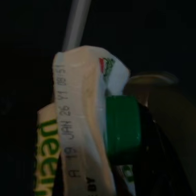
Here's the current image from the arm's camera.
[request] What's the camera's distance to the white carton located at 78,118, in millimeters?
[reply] It's roughly 75mm from the lens.
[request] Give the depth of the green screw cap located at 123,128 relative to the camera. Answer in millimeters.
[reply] Roughly 77mm from the viewpoint.
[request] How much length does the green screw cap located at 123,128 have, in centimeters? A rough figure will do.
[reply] It comes to about 3cm.
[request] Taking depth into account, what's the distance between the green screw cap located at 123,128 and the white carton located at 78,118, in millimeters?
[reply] They're about 17mm apart.
